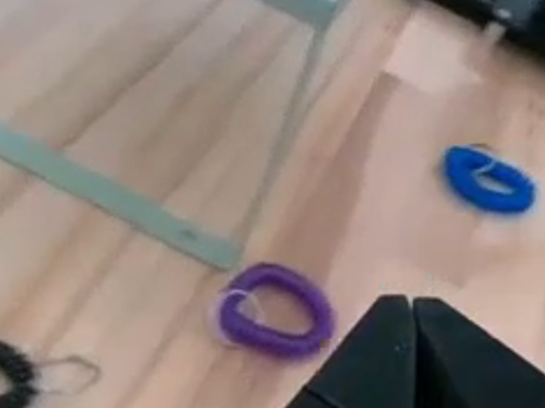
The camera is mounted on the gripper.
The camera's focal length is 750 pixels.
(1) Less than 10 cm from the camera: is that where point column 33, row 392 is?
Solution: no
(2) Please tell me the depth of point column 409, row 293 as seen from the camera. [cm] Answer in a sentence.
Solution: The camera sees point column 409, row 293 at a depth of 37.2 cm.
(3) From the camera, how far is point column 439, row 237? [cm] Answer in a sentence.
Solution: The distance between the lens and point column 439, row 237 is 40.5 cm.
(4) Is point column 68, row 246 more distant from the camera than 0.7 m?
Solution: no
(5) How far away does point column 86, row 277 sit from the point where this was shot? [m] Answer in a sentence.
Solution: From the lens, point column 86, row 277 is about 0.334 m away.
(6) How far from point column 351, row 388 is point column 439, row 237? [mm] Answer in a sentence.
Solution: From point column 439, row 237 to point column 351, row 388 it is 340 mm.
